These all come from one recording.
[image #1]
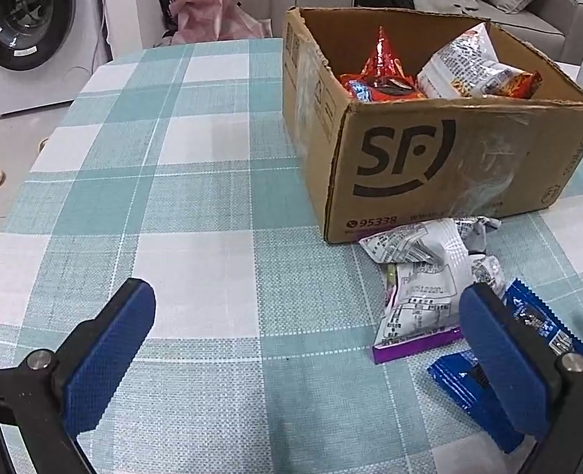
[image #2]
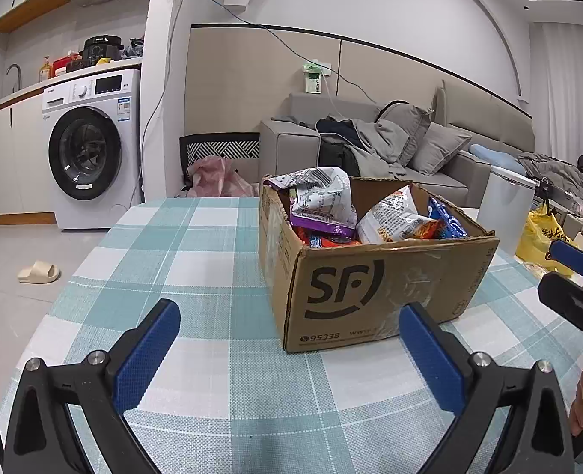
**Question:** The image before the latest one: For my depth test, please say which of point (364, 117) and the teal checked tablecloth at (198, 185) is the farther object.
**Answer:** the teal checked tablecloth at (198, 185)

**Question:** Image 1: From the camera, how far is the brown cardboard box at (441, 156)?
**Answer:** 21.8 centimetres

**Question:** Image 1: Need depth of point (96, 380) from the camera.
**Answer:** 7.6 centimetres

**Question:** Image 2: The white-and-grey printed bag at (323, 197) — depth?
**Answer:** 24.3 centimetres

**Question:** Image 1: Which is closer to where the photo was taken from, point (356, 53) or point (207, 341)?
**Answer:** point (207, 341)

